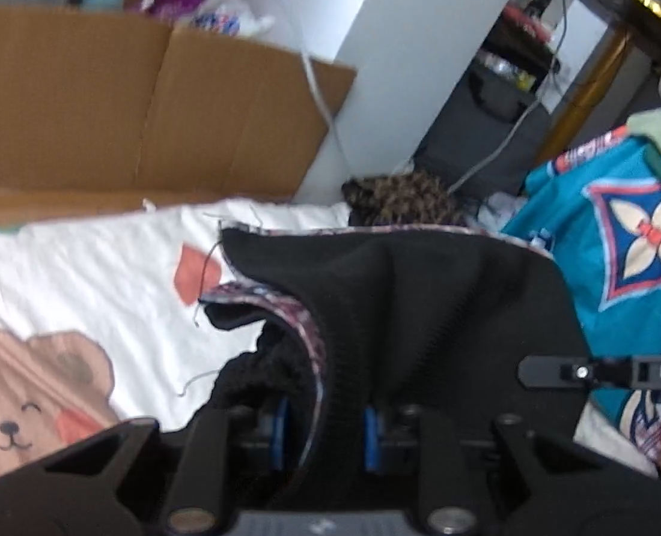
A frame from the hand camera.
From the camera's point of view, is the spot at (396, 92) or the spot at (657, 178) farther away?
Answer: Of the spot at (657, 178) and the spot at (396, 92), the more remote from the camera is the spot at (396, 92).
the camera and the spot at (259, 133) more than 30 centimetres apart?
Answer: yes
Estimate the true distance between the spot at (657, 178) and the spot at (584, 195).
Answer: The 3D distance between the spot at (657, 178) and the spot at (584, 195) comes to 11 centimetres.
